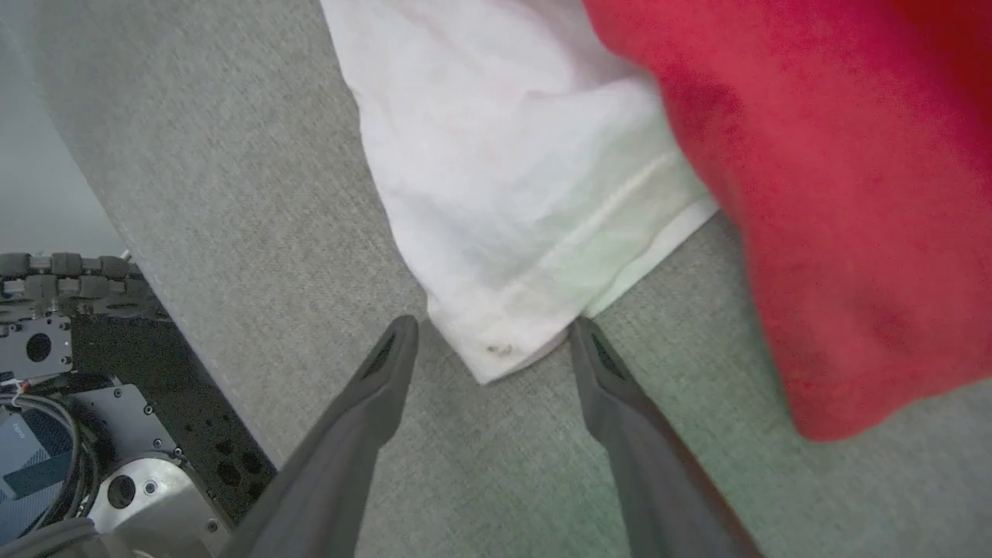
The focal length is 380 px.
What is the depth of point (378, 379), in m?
0.08
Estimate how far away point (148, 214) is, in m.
0.13
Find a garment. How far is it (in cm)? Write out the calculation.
Location: (542, 191)
Endpoints: (382, 203), (644, 72)
Size in the image = √((644 - 382)² + (203 - 72)²) = 293 px
Real size ≈ 8.3 cm
Distance = focal length × real size / size in the image = 380 × 8.3 / 293 = 10.8 cm
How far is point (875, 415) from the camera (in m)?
0.10
